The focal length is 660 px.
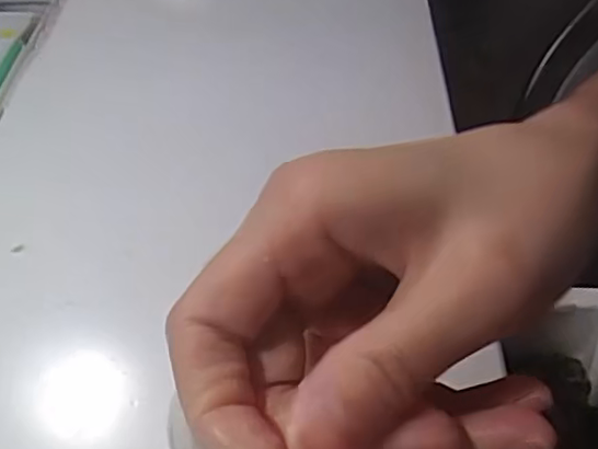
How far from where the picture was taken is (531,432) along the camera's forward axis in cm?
14.4

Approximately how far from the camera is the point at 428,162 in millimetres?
145

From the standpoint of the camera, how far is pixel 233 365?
0.141 metres

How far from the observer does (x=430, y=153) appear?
0.480 ft

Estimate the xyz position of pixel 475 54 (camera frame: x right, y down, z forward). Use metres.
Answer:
(0.250, -0.244, 0.964)

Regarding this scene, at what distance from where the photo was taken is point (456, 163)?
0.145 meters

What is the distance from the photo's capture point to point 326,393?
0.132 m

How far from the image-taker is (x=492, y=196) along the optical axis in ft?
0.462

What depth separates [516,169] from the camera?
14.8 centimetres

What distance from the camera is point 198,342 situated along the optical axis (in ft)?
0.459

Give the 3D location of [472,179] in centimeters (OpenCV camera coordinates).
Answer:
(3.6, -1.0, 14.3)
